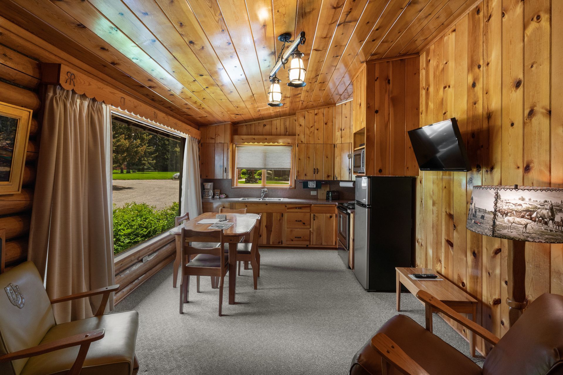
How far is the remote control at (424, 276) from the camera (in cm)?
243.8
